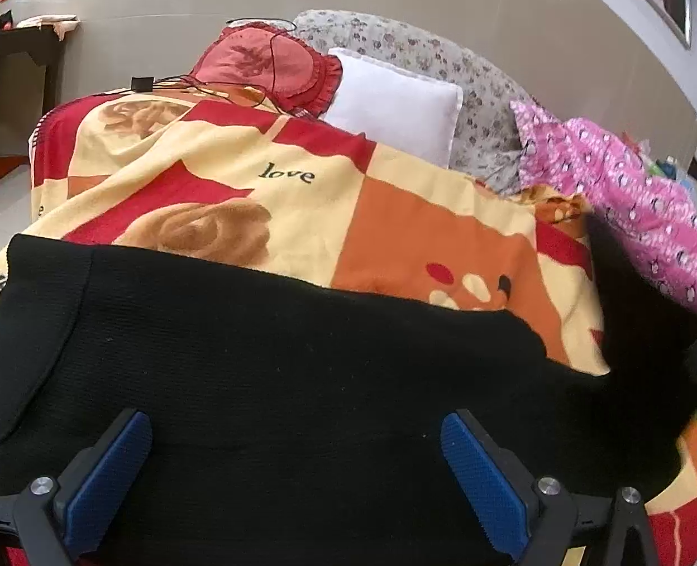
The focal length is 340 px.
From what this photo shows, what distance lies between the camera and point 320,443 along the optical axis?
0.113m

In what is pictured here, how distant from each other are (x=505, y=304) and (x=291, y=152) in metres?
0.254

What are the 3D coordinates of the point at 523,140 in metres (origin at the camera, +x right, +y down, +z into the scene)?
(0.557, -0.446, 0.913)

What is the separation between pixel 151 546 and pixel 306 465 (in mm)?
59

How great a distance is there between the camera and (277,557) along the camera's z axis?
74 millimetres

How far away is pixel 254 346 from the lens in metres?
0.132

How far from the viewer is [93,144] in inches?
15.07

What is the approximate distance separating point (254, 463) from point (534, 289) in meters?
0.323

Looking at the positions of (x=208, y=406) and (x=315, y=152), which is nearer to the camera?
(x=208, y=406)

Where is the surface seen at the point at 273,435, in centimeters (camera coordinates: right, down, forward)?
(-2.5, 5.3, 10.9)

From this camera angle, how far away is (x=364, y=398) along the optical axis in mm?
133

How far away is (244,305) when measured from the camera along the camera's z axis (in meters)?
0.143

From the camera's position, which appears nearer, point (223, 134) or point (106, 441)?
point (106, 441)

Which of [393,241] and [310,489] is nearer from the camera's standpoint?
[310,489]

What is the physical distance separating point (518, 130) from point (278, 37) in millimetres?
751

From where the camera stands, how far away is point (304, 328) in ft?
0.483

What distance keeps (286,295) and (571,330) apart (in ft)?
0.999

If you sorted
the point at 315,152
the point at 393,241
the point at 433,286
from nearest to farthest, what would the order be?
the point at 433,286 → the point at 393,241 → the point at 315,152

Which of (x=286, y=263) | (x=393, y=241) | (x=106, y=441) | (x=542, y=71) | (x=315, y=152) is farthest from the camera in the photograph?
(x=542, y=71)

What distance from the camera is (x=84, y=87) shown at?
106.6 cm

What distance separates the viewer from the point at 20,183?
99.6cm

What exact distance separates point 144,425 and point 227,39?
40.94 inches

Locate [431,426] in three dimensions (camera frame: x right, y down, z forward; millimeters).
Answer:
(37, 59, 134)
